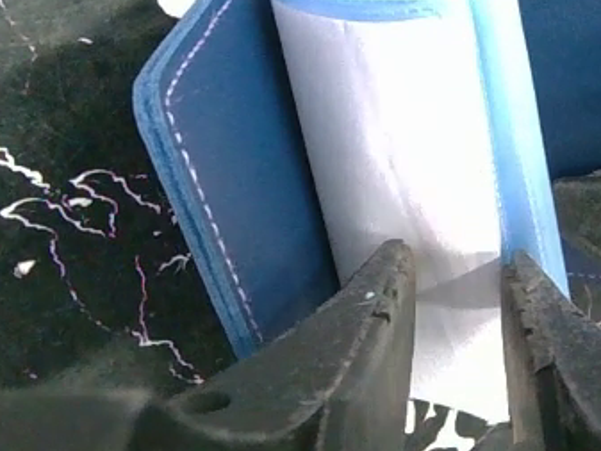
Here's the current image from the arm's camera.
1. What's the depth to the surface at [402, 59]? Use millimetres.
120 mm
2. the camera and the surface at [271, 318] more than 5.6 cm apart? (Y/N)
Y
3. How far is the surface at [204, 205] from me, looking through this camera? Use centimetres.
12.0 cm
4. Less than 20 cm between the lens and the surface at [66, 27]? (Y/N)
Y
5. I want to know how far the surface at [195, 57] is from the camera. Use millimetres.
118 mm
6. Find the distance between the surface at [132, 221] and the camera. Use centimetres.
16.8 cm
